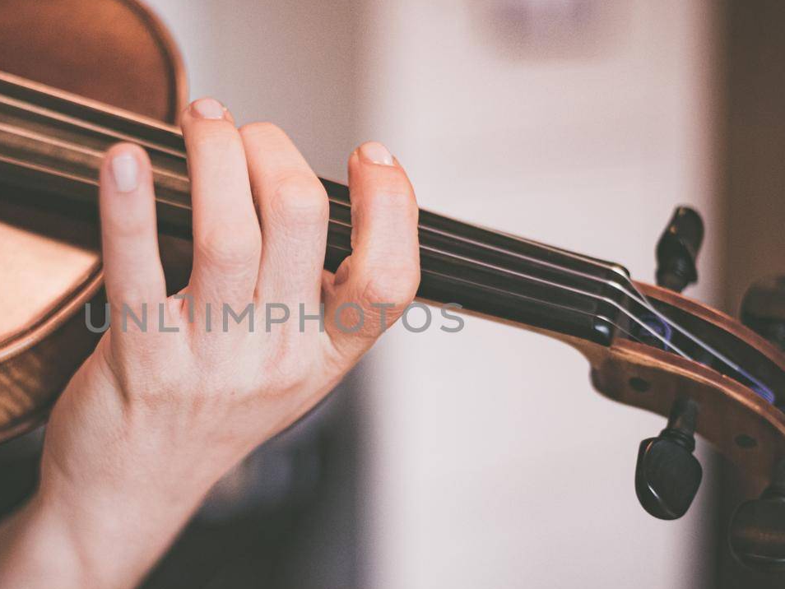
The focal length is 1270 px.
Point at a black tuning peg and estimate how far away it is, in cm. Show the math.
Position in the image: (670, 466)
Opposite edges: (659, 517), (684, 399)
Size in the image = sqrt((684 - 659)^2 + (517 - 399)^2) = 121 px
Actual size ≈ 3.4 cm
Distance = focal length * actual size / size in the image = 1270 * 3.4 / 121 = 35.7 cm
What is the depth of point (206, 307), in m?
0.355
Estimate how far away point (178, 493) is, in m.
0.398
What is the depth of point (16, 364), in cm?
39.0
